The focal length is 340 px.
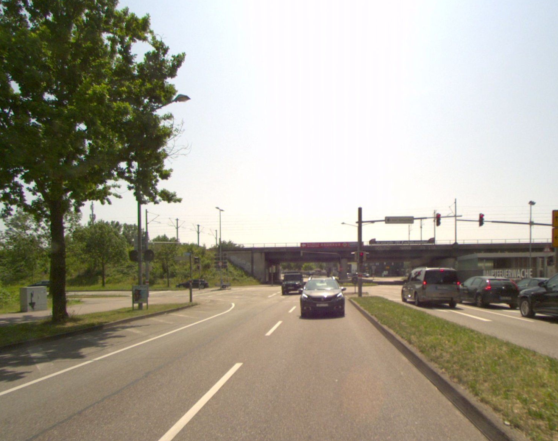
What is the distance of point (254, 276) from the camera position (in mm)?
64174

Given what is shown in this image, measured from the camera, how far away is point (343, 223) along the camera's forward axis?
56106 mm

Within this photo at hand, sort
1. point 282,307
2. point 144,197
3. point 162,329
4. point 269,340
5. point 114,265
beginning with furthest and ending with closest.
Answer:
1. point 114,265
2. point 282,307
3. point 144,197
4. point 162,329
5. point 269,340

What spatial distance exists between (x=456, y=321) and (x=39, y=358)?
11287mm

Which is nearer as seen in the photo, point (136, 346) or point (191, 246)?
point (136, 346)

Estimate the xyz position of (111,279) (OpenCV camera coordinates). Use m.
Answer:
(-28.73, 10.68, 64.22)

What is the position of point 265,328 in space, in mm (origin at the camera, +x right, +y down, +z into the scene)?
(-419, 3593, 11294)

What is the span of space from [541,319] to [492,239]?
55.2 meters

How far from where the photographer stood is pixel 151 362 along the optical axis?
722 centimetres

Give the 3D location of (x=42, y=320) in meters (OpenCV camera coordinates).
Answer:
(-9.07, 4.00, 14.40)

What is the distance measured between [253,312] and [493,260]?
181ft

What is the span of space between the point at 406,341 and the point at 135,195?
11.1 meters

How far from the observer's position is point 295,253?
6851 cm

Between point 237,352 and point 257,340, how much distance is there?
4.83ft

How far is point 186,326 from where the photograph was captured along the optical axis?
12.6 metres

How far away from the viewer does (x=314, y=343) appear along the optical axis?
26.5 ft

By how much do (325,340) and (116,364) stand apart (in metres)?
4.68

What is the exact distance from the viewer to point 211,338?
32.1ft

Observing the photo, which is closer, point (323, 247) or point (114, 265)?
point (323, 247)

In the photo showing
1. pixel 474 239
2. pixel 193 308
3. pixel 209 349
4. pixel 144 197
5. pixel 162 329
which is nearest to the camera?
pixel 209 349

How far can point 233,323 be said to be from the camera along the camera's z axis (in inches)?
502

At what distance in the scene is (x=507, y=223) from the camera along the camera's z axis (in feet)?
73.7
